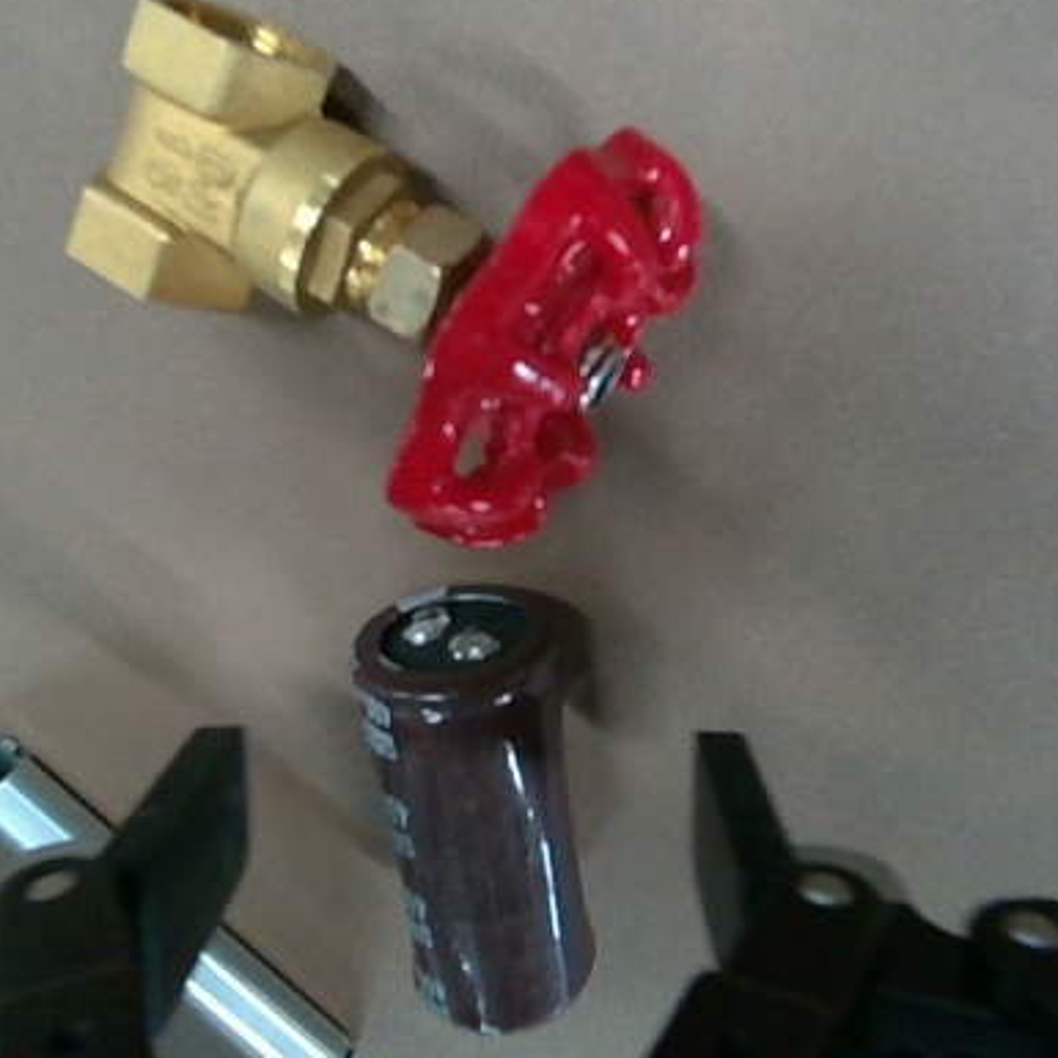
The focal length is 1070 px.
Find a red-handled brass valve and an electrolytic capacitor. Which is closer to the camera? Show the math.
Red-handled brass valve: at (539, 372), depth ≈ 10.6 cm
Electrolytic capacitor: at (479, 839), depth ≈ 14.8 cm
Comparison: 10.6 < 14.8
Answer: red-handled brass valve
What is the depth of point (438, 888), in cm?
15.2
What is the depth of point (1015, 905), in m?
0.107
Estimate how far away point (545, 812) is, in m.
0.151
